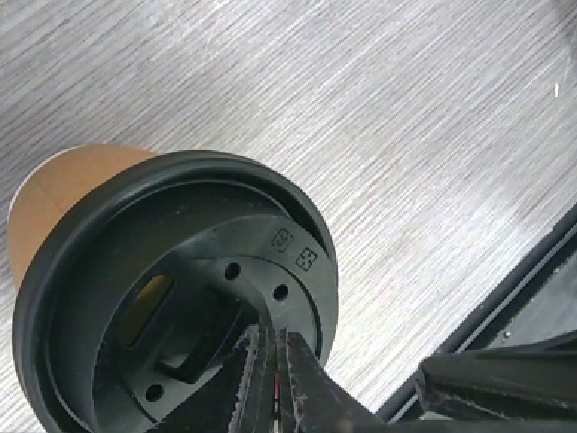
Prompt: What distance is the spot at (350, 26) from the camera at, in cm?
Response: 26.3

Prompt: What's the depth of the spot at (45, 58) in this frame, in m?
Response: 0.196

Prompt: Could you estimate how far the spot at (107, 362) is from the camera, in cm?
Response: 12.1

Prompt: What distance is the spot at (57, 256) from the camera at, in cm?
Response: 12.2

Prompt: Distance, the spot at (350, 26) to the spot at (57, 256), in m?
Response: 0.184

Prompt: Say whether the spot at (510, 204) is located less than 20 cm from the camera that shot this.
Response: No

